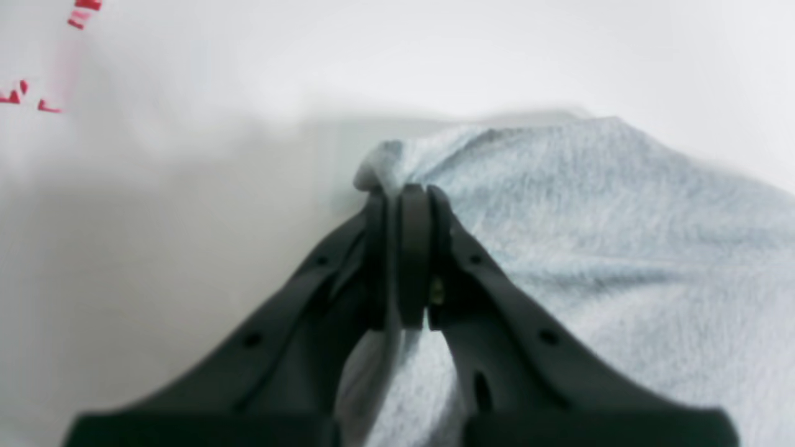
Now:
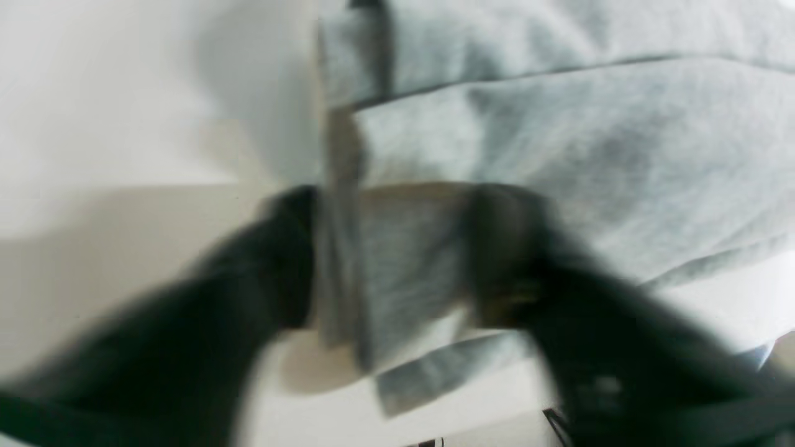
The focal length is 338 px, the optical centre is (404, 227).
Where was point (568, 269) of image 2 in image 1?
on the gripper
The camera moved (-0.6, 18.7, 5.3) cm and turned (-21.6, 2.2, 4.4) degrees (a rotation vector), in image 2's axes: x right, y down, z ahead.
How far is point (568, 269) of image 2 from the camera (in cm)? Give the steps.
In image 1: it moves with the camera, so can't triangulate
Estimated depth: about 7.4 cm
